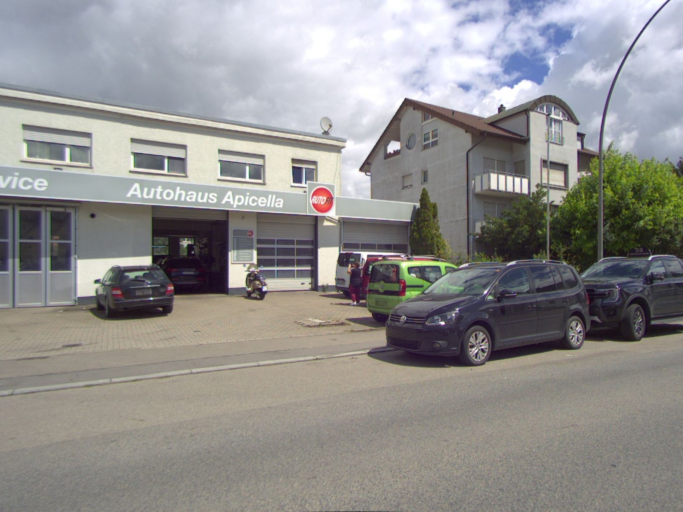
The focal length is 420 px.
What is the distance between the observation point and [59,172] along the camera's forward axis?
48.6 ft

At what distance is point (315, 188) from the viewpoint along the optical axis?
64.0ft

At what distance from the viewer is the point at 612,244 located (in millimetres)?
18249

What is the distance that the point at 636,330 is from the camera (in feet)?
28.8

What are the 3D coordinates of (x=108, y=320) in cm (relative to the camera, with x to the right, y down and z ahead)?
(-606, 162, 1118)

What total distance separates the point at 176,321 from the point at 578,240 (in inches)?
724

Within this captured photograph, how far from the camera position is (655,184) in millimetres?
17490

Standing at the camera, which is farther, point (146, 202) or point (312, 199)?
point (312, 199)

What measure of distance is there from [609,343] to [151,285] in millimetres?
11393

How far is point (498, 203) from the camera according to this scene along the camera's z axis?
27390mm

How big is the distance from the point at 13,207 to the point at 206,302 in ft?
24.0

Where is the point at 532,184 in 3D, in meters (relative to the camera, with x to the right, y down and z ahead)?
(12.37, -4.44, 26.77)

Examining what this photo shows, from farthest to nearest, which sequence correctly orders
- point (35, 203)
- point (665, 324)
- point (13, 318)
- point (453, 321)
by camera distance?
point (35, 203) → point (13, 318) → point (665, 324) → point (453, 321)

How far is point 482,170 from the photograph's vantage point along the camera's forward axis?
87.4 ft

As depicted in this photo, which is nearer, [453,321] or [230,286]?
[453,321]

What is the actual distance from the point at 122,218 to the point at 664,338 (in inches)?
686

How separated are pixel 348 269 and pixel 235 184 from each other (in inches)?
265

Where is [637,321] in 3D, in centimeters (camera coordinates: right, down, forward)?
(646, 137, 894)

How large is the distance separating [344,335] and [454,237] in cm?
1950

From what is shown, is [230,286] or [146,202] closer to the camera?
[146,202]

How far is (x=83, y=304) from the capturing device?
1540cm

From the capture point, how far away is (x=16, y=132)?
15.1m

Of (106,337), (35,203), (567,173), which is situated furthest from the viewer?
(567,173)
